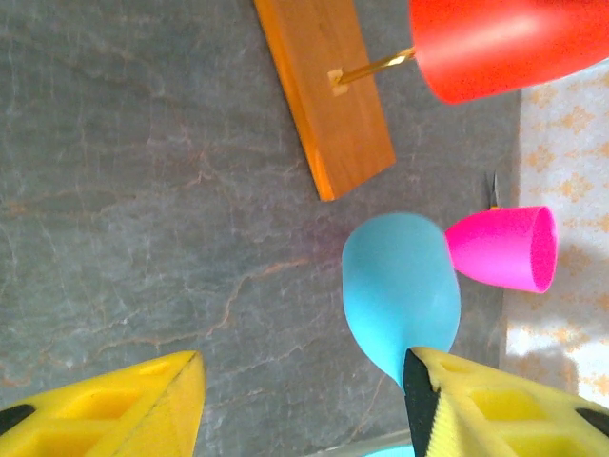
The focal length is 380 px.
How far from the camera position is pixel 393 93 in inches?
18.84

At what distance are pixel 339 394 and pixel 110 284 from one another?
26.8cm

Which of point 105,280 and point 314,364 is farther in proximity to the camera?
point 314,364

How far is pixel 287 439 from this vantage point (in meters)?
0.35

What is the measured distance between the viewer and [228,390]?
12.31 inches

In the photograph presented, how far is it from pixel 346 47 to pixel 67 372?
374 mm

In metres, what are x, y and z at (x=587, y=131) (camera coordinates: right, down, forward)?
(0.566, -0.192, 0.730)

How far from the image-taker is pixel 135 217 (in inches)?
10.40

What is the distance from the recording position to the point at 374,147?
16.34 inches

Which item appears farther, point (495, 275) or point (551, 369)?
point (551, 369)

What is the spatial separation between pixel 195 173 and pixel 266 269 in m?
0.11

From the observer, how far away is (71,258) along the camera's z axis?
0.779 feet

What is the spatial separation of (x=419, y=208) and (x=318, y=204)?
19.6 cm

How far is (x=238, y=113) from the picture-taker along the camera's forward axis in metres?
0.32

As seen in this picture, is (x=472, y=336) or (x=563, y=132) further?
(x=563, y=132)

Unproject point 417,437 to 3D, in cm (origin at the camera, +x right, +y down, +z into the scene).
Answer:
(2.6, 4.7, 8.4)

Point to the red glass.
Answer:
[504, 43]

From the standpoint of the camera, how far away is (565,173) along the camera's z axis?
74.2cm
